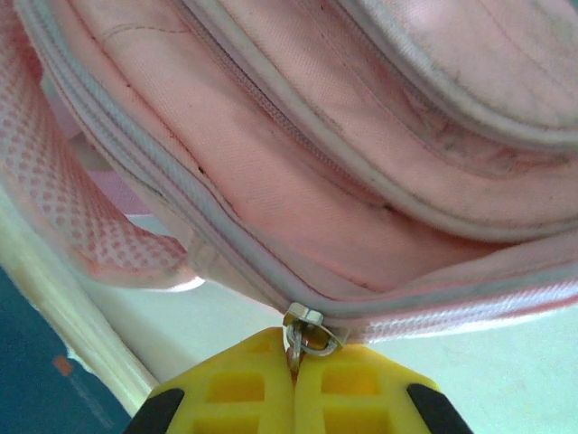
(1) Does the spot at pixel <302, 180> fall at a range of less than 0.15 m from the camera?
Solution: yep
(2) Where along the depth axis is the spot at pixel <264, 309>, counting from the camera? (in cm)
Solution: approx. 15.3 cm
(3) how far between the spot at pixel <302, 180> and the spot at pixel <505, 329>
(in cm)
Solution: approx. 12.3 cm
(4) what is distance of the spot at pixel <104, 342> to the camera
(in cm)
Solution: approx. 13.5 cm
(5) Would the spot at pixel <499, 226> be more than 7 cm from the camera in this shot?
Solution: yep
